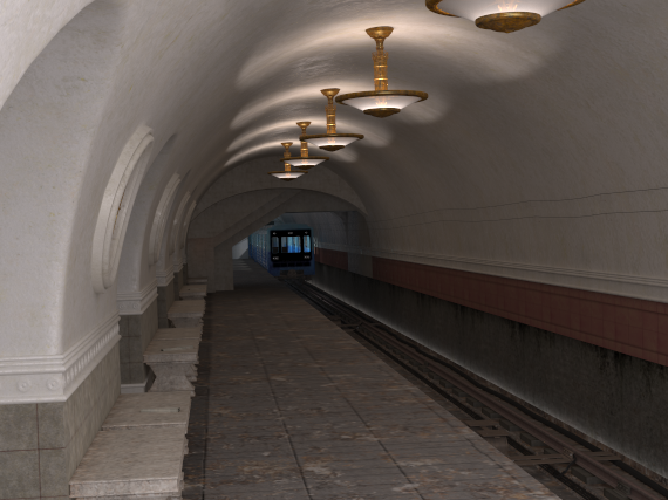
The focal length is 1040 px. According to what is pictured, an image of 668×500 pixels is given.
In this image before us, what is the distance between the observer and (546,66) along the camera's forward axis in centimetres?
1096

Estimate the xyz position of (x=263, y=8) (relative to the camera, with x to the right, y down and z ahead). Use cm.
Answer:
(-55, -186, 800)

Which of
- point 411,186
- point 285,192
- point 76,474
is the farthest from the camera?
point 285,192

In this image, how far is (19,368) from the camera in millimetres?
5656

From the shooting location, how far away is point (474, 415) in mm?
16094

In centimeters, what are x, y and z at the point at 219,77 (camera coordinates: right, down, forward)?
(-108, -163, 982)

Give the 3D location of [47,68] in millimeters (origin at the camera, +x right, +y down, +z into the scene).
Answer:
(-1376, -872, 4970)

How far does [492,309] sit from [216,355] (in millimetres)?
5091

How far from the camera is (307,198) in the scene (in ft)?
108

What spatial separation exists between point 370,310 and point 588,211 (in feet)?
66.3

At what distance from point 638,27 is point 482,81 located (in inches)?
165

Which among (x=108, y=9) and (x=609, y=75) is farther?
(x=609, y=75)

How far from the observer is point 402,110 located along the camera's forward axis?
1697cm

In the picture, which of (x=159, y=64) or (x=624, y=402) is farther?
(x=624, y=402)

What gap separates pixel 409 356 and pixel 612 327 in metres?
10.0

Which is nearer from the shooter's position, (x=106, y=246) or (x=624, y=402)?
(x=106, y=246)

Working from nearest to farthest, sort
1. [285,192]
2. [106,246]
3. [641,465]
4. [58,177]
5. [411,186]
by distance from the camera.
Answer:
[58,177], [106,246], [641,465], [411,186], [285,192]

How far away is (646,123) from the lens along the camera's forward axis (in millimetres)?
10196

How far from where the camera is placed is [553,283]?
47.8 ft

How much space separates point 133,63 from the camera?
17.8 feet

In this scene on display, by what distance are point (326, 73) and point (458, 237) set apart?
6712 mm

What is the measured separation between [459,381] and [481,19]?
12.1 meters

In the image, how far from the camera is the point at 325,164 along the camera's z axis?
29836mm
